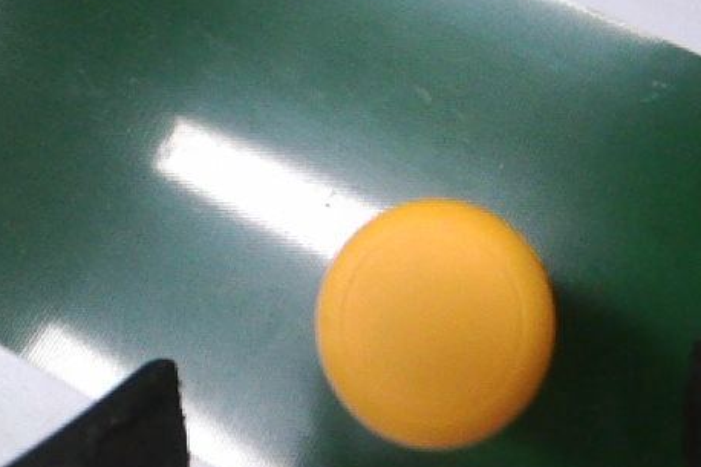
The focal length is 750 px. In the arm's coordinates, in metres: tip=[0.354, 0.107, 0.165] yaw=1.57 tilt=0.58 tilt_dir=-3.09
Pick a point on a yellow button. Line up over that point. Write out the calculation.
Yellow button: at (436, 303)
Spot straight below the gripper: (447, 408)
Error right in the picture: about -0.002 m
Error up in the picture: about 0.017 m
Picture right, in the arm's axes = (cos(yaw), sin(yaw)) = (cos(1.57), sin(1.57)) = (0.001, 1.000)
Picture up, in the arm's axes = (-sin(yaw), cos(yaw)) = (-1.000, 0.001)
Move = error right * picture right + error up * picture up = -0.002 * (0.001, 1.000) + 0.017 * (-1.000, 0.001) = (-0.017, -0.002) m
New position = tip + move = (0.354, 0.107) + (-0.017, -0.002) = (0.337, 0.105) m
Distance to move = sqrt((-0.017)^2 + (-0.002)^2) = 0.017 m
Lined up to begin with (within 0.02 m)? 0.017 < 0.02, so yes
